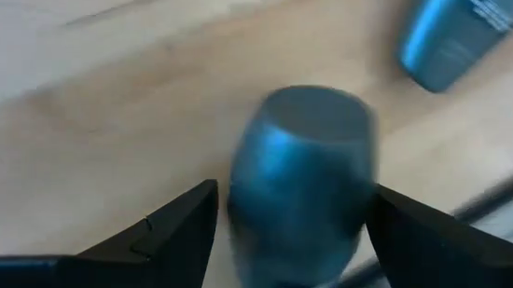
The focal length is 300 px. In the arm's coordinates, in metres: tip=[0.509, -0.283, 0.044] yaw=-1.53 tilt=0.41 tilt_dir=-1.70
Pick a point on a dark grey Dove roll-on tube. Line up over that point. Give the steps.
Dark grey Dove roll-on tube: pixel (304, 166)
Where the gripper would land: (290, 193)
Gap right in the picture ≈ -0.007 m (measured parallel to the ground, though from here the point appears right of the landing spot)
Gap up in the picture ≈ 0.022 m
Picture right, in the arm's axes = (cos(yaw), sin(yaw)) = (cos(-1.53), sin(-1.53)) = (0.041, -0.999)
Picture up, in the arm's axes = (-sin(yaw), cos(yaw)) = (0.999, 0.041)
Move = gap right * picture right + gap up * picture up = -0.007 * (0.041, -0.999) + 0.022 * (0.999, 0.041) = (0.022, 0.008) m
Target = tip + move = (0.509, -0.283) + (0.022, 0.008) = (0.531, -0.275) m
Length of the move = sqrt(0.022^2 + 0.008^2) = 0.023 m
Lined up to begin with (within 0.02 m)? 0.023 >= 0.02, so no
